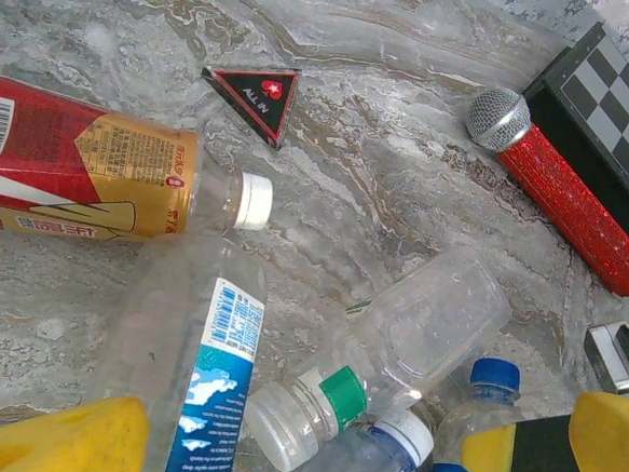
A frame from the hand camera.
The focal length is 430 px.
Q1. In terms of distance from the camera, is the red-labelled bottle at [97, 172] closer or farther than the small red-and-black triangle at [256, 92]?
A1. closer

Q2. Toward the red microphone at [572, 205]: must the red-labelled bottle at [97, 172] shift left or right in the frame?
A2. right

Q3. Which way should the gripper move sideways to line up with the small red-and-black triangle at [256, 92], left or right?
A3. left

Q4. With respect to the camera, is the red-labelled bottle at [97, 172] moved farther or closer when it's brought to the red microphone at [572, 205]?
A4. farther

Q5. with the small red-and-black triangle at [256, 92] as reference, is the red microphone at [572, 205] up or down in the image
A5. down

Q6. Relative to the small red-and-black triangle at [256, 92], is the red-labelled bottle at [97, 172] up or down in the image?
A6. down

